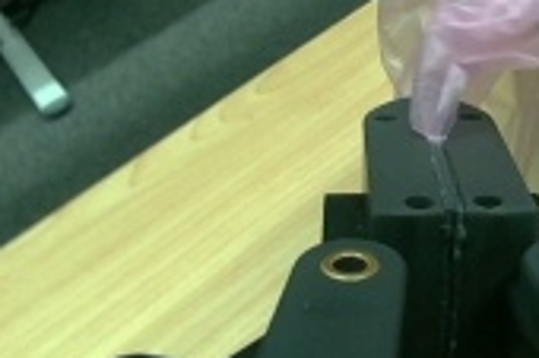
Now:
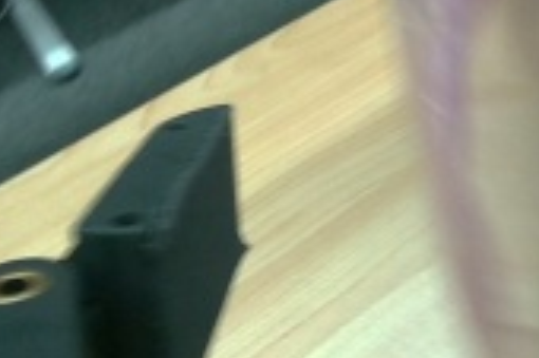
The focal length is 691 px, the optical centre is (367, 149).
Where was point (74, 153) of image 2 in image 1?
[65, 216]
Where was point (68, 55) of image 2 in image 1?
[58, 91]
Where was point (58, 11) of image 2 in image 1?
[45, 47]
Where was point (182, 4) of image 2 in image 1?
[168, 32]
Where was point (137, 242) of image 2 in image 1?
on the gripper
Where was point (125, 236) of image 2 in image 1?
on the gripper
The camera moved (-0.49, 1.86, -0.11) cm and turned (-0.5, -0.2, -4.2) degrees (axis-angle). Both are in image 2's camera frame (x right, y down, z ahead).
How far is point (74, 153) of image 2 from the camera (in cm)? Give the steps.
Match in image 1: (65, 216)
Lens distortion: small
With the camera's turn undone = (65, 216) rotated by (0.5, 0.2, 4.2) degrees = (64, 188)
Parallax in y = 188 − 153 = 35 px
Pixels from centre = 188 − 149 = 39 px
Depth = (focal length × move down − pixels from centre × move ahead) / parallax = (691 × 1.86 − 39 × (-0.11)) / 35 = (1285.26 − (-4.29)) / 35 = 1289.55 / 35 = 36.8 cm
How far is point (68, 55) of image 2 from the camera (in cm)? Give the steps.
Match in image 1: (58, 91)
Lens distortion: small
With the camera's turn undone = (58, 91) rotated by (0.5, 0.2, 4.2) degrees = (66, 63)
Parallax in y = 63 − 55 = 8 px, too small to triangulate
Depth by eye ≈ 154.4 cm
